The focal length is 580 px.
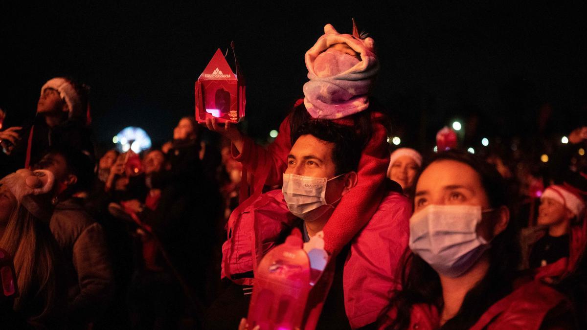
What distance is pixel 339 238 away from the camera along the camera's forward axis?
9.59 feet

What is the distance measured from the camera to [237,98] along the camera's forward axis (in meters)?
3.28

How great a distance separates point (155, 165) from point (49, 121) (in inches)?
81.7

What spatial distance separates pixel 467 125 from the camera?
8.31m

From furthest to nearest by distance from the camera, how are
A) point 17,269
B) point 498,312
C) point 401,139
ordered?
point 401,139
point 17,269
point 498,312

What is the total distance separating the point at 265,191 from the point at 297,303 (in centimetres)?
143

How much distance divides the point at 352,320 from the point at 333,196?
0.67 metres

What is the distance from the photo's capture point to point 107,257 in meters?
4.07

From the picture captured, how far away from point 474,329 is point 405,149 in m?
3.62

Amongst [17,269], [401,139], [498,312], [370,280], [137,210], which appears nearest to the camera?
[498,312]

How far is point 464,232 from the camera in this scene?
239cm

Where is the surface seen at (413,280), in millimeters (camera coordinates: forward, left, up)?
(2717, -564, -547)

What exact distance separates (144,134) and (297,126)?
7556 mm

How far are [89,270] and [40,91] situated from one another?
2.30 metres

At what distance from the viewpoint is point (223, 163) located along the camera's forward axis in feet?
38.3

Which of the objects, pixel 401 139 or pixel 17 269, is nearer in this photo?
pixel 17 269

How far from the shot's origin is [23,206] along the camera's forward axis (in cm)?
366

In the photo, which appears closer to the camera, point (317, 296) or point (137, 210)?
point (317, 296)

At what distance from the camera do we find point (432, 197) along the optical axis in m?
2.53

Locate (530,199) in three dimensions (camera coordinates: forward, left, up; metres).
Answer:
(7.86, -3.23, -0.47)

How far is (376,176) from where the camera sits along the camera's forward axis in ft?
10.1

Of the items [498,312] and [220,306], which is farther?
[220,306]

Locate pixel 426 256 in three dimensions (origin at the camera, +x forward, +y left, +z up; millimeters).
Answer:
(2518, -583, -400)
